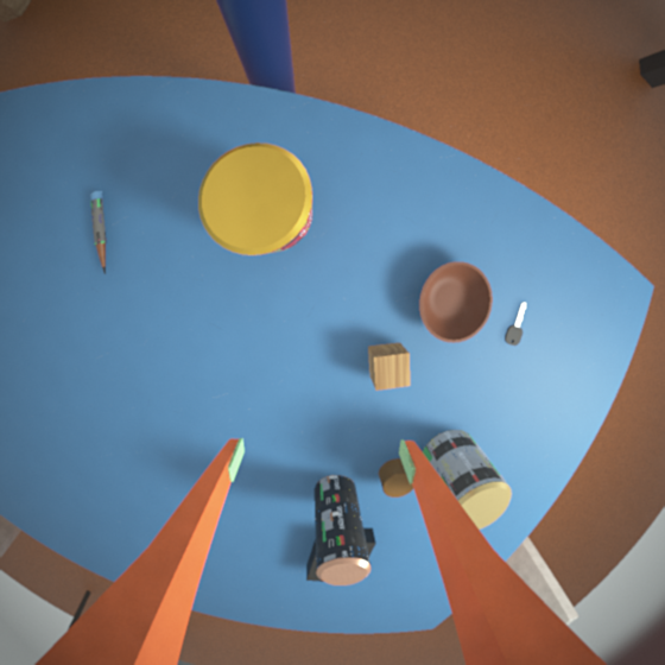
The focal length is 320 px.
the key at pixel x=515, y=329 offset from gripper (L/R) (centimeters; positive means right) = 22.2
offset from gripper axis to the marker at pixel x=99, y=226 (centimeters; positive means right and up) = [-23.7, 11.7]
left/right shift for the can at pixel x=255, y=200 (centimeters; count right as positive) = -4.0
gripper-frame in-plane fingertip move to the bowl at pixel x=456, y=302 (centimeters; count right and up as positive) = [13.9, 2.7]
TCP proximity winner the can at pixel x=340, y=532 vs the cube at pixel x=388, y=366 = cube
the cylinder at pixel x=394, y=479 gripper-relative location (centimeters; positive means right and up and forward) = [8.1, -17.6, 18.5]
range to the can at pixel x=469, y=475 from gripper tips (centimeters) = 23.6
